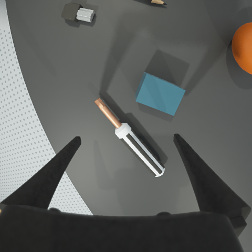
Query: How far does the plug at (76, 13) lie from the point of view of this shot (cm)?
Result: 13.0 centimetres from the camera.
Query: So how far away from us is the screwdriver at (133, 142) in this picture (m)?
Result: I'd say 0.172 metres.
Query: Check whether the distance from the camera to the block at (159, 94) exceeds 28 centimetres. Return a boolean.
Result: false
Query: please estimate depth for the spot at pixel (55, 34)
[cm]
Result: Depth: 14.8 centimetres.
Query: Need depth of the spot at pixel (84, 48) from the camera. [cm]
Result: Its depth is about 15.3 centimetres.
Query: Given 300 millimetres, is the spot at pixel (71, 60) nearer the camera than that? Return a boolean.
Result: true
